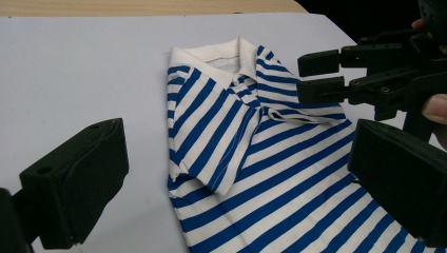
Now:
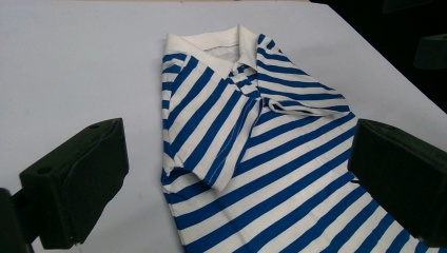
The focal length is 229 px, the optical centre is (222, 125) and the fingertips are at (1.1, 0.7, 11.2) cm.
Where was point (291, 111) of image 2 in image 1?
[290, 119]
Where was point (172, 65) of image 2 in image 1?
[176, 76]
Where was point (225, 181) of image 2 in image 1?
[227, 187]
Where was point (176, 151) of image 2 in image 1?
[181, 158]
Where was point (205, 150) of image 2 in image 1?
[208, 157]
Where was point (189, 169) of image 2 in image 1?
[193, 175]
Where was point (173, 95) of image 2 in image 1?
[178, 105]
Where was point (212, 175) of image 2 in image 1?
[215, 180]
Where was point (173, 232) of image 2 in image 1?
[179, 234]
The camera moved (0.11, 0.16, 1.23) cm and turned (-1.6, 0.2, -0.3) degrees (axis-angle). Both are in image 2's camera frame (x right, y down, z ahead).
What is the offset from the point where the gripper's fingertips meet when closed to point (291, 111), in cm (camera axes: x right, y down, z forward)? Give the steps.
Same point in image 1: (290, 119)
Lens distortion: small
Corrected for the turn = (290, 119) rotated by (1.6, -0.2, 0.3) degrees = (289, 113)
Shift in x = 289 - 291 = -2 px, too small to triangulate
Depth by eye ~ 26.0 cm
Right of the camera = (x - centre x) * depth / focal length = (291 - 222) * 26.0 / 229 = 7.8 cm
Down from the camera = (y - centre y) * depth / focal length = (111 - 125) * 26.0 / 229 = -1.6 cm
Offset = (right, down, depth) - fingertips = (7.8, -1.6, 26.0) - (1.1, 0.7, 11.2) = (6.7, -2.3, 14.8) cm
Is that point where the fingertips would close? no
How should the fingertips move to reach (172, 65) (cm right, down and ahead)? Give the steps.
Same point in image 1: (176, 76)
Lens distortion: small
Corrected for the turn = (176, 76) rotated by (1.6, -0.2, 0.3) degrees = (175, 69)
Shift in y = 69 - 65 = 4 px, too small to triangulate
Depth by eye ~ 21.8 cm
Right of the camera = (x - centre x) * depth / focal length = (172 - 222) * 21.8 / 229 = -4.8 cm
Down from the camera = (y - centre y) * depth / focal length = (65 - 125) * 21.8 / 229 = -5.7 cm
Offset = (right, down, depth) - fingertips = (-4.8, -5.7, 21.8) - (1.1, 0.7, 11.2) = (-5.9, -6.4, 10.6) cm
Is that point where the fingertips would close? no
